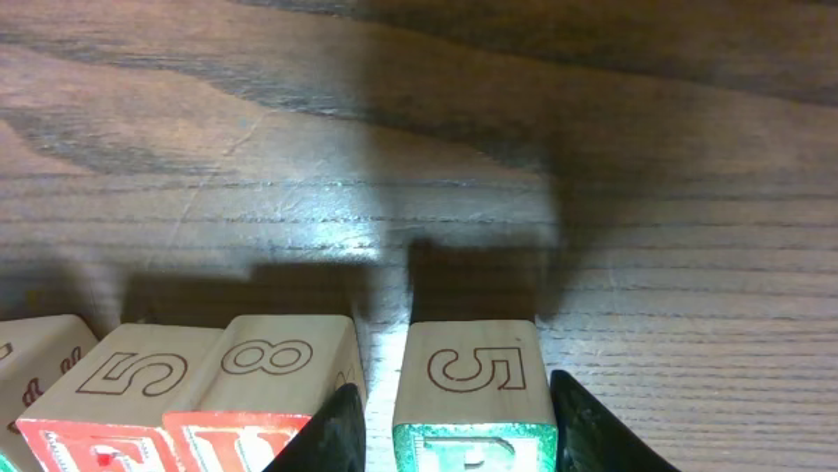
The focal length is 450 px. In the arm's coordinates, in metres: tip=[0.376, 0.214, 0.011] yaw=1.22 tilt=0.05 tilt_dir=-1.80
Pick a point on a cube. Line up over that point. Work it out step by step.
Cube: pixel (472, 407)
Spot straight below the gripper: (441, 415)
Error right in the picture ~ 0.006 m
Error up in the picture ~ 0.011 m
Picture right, in the arm's axes = (cos(yaw), sin(yaw)) = (cos(1.22), sin(1.22)) = (0.344, 0.939)
Picture up, in the arm's axes = (-sin(yaw), cos(yaw)) = (-0.939, 0.344)
Move = error right * picture right + error up * picture up = 0.006 * (0.344, 0.939) + 0.011 * (-0.939, 0.344) = (-0.008, 0.009) m
New position = tip + move = (0.376, 0.214) + (-0.008, 0.009) = (0.368, 0.223) m
Length of the move = sqrt((-0.008)**2 + 0.009**2) = 0.012 m
Lined up already (within 0.02 m)? 0.012 < 0.02, so yes
